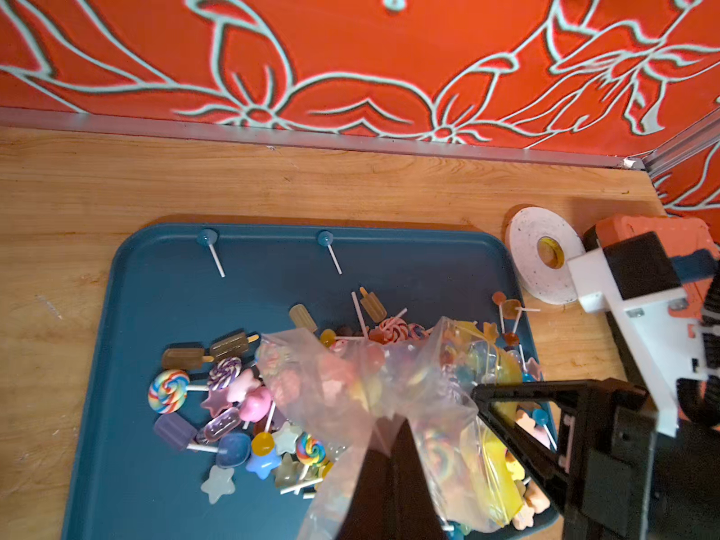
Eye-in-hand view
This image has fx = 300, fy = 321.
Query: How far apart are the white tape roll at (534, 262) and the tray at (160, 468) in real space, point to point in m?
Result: It's about 0.398 m.
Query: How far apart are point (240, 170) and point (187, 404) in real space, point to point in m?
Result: It's about 0.201 m.
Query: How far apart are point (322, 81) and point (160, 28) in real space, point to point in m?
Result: It's about 0.136 m.
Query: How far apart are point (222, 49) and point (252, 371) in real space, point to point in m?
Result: It's about 0.261 m.
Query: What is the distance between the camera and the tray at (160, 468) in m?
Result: That's 0.226 m.
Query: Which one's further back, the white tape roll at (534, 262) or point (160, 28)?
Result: the white tape roll at (534, 262)
